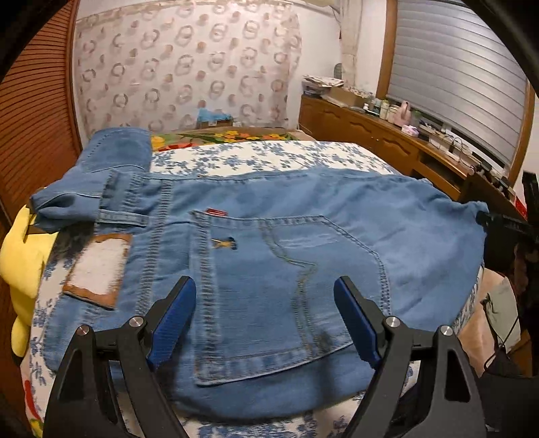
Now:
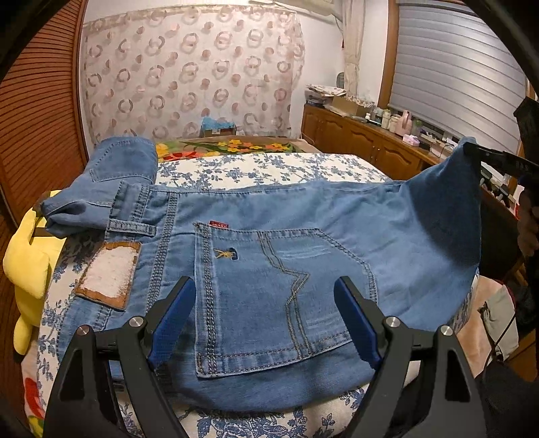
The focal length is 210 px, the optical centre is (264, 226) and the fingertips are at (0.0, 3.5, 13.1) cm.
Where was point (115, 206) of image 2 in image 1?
[105, 195]
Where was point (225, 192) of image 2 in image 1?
[223, 178]
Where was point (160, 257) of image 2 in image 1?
[153, 248]
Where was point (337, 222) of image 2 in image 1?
[342, 209]
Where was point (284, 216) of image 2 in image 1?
[287, 202]
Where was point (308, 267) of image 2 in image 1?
[315, 256]
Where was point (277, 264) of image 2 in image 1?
[281, 254]
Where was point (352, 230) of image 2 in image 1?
[358, 217]
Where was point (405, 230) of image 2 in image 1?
[413, 218]
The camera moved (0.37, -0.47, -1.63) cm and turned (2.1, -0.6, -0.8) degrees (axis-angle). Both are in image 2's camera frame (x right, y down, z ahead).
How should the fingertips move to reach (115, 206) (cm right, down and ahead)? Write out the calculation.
Same point in image 1: (105, 195)
Lens distortion: too large to triangulate
Estimated depth ≈ 17.4 cm
Right of the camera ≈ -15.2 cm
Down from the camera ≈ -2.1 cm
Offset = (right, down, depth) − fingertips = (-15.2, -2.1, 17.4) − (0.0, 3.5, 13.1) = (-15.2, -5.6, 4.3) cm
Between the fingers? no
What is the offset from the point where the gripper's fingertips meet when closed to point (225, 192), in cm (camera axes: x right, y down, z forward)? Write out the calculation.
Same point in image 1: (223, 178)
Lens distortion: small
Without the rotation = (223, 178) rotated by (-2.1, 0.6, 0.8) degrees = (226, 186)
Parallax in y = 186 − 192 = -6 px, too small to triangulate
Estimated depth ≈ 25.3 cm
Right of the camera = (x − centre x) × depth ÷ focal length = (225 − 264) × 25.3 ÷ 210 = -4.7 cm
Down from the camera = (y − centre y) × depth ÷ focal length = (192 − 226) × 25.3 ÷ 210 = -4.1 cm
Offset = (right, down, depth) − fingertips = (-4.7, -4.1, 25.3) − (0.0, 3.5, 13.1) = (-4.7, -7.6, 12.2) cm
Between the fingers? no
